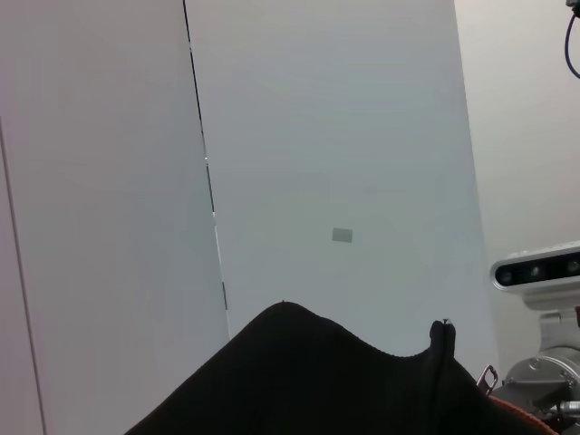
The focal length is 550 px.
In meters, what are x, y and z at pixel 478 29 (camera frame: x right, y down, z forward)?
(0.589, -0.580, 1.693)

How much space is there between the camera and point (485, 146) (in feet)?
5.580

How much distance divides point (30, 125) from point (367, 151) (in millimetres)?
484

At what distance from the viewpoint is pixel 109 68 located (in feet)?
2.225

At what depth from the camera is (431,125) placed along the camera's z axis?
0.823m

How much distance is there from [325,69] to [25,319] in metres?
0.565

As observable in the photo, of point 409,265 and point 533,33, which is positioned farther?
point 533,33

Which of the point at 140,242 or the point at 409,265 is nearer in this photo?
the point at 140,242

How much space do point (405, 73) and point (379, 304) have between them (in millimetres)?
352

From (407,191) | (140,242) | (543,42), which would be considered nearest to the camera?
(140,242)

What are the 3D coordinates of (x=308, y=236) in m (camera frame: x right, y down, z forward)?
(0.039, 0.025, 0.873)

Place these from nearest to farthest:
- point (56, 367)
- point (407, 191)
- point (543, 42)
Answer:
point (56, 367) < point (407, 191) < point (543, 42)

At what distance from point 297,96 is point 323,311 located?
13.46 inches

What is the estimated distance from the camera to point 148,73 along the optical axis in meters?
0.768

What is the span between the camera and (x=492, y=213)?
170.7 cm

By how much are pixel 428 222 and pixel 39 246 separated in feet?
1.772

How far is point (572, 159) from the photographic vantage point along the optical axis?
5.396 feet

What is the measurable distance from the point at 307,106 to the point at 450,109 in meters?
0.215

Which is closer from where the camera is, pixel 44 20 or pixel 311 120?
pixel 44 20

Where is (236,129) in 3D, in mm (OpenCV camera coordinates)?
(-78, -148, 896)

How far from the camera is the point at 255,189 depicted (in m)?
0.892

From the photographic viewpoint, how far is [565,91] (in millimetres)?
1641

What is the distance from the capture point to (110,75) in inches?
26.71
